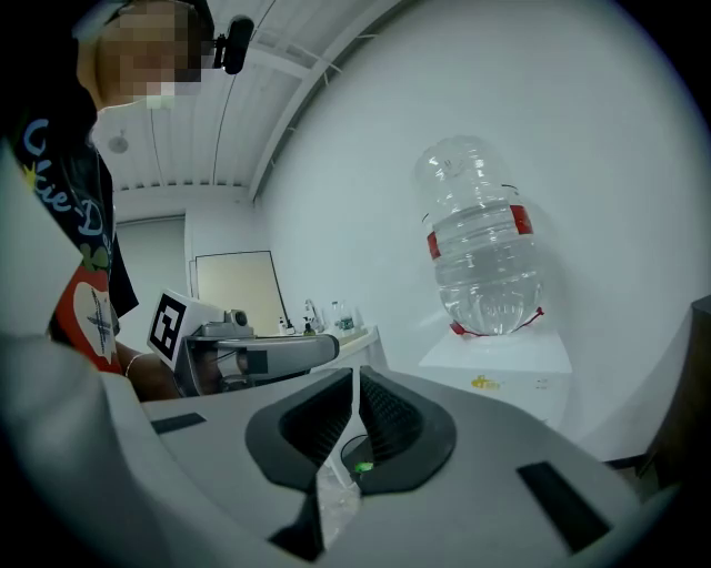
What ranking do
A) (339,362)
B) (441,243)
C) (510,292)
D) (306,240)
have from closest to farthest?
1. (510,292)
2. (441,243)
3. (339,362)
4. (306,240)

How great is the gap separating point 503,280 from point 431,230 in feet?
0.591

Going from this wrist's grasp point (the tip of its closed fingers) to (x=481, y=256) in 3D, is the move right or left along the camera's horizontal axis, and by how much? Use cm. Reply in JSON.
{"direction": "right", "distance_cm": 23.4}

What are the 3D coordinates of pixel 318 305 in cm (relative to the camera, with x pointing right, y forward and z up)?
(-30.8, 133.2, -18.4)

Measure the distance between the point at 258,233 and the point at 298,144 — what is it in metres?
1.432

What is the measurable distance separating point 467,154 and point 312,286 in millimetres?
1282

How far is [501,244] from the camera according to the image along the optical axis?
23.7 centimetres

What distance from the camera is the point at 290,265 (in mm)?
1631

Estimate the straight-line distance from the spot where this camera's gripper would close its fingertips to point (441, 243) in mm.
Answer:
318

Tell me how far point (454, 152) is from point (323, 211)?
0.982 m

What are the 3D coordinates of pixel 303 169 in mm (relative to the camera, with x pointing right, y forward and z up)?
(-446, 1234, 972)

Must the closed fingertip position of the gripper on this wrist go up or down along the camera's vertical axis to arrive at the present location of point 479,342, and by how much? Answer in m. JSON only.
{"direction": "down", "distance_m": 0.075}

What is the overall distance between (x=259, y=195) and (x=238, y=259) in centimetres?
113.1

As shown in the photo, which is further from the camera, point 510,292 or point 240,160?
point 240,160

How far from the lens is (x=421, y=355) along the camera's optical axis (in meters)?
0.710

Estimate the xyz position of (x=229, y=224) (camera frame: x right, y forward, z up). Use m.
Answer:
(-1.804, 1.984, 0.833)

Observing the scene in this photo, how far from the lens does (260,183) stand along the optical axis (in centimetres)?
202.9

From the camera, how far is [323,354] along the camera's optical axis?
0.143m

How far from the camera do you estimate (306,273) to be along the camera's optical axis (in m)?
1.407

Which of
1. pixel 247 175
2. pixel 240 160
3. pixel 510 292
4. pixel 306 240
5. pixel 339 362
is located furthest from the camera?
pixel 247 175

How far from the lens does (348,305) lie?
41.47 inches

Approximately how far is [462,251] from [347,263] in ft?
2.503

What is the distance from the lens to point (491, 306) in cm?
26.6

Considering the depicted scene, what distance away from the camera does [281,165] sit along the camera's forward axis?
157.7 cm

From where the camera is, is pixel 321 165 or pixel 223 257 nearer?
pixel 321 165

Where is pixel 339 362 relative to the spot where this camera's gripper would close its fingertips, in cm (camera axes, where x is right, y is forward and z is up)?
(-7.2, 63.4, -31.9)

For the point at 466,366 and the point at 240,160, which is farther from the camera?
the point at 240,160
